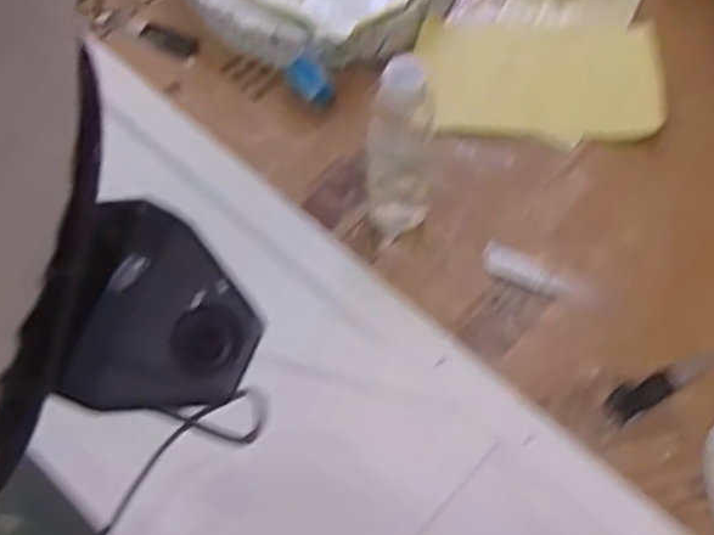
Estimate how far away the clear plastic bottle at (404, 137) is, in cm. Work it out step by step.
Edges: (402, 54), (393, 241)
Real span ≈ 15.1 cm
Span in pixels = √((402 − 393)² + (241 − 54)²) = 187 px
Focal length ≈ 810 px
Depth = focal length × real span / span in pixels = 810 × 15.1 / 187 = 65.4 cm
